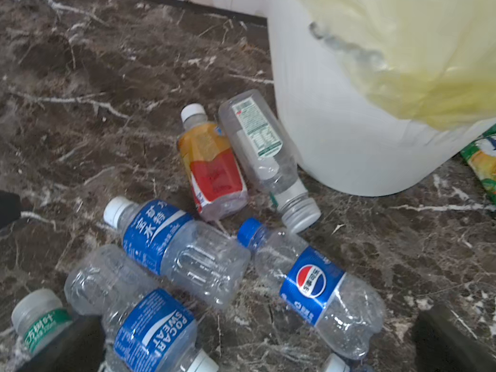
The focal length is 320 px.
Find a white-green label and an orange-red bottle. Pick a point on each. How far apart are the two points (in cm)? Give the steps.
White-green label: at (260, 133), depth ≈ 36.0 cm
Orange-red bottle: at (209, 163), depth ≈ 34.8 cm
Offset in the image plane ≈ 6.3 cm
Depth offset = 36.0 - 34.8 = 1.2 cm
Distance = sqrt(offset in the image plane^2 + depth offset^2) = sqrt(6.3^2 + 1.2^2) = 6.4 cm
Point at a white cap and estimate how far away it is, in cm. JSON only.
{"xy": [203, 369], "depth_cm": 27.8}
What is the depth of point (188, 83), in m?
0.471
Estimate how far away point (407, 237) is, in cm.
36.2
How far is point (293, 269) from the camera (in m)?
0.301
